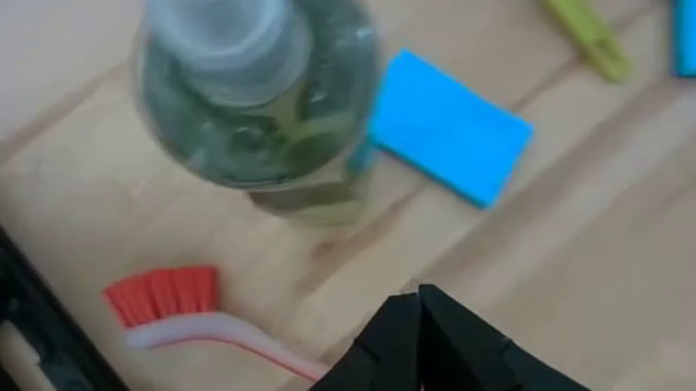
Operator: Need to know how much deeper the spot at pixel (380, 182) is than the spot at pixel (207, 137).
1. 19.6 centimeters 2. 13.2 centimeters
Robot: 1.
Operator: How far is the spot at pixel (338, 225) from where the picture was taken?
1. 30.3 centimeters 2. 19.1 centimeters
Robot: 1.
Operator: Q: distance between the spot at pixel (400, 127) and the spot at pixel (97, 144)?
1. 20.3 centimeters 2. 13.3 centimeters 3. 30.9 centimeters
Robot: 1.
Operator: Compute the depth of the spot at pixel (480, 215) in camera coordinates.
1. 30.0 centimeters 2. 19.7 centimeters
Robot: 1.
